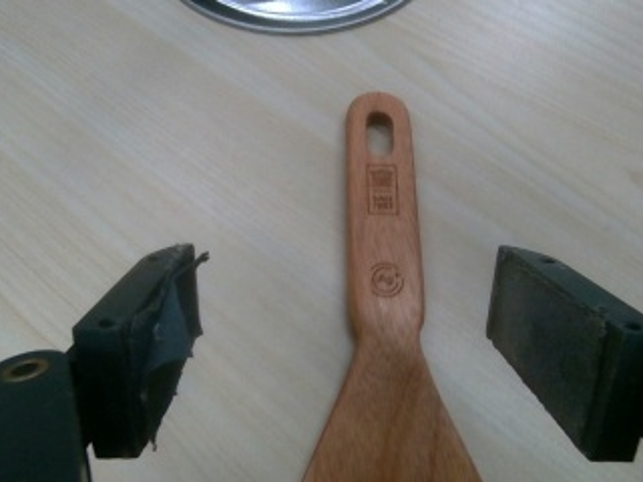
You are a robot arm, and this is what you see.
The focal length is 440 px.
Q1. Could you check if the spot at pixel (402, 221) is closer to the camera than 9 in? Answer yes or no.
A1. yes

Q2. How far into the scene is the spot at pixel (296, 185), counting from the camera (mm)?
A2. It's roughly 165 mm from the lens.

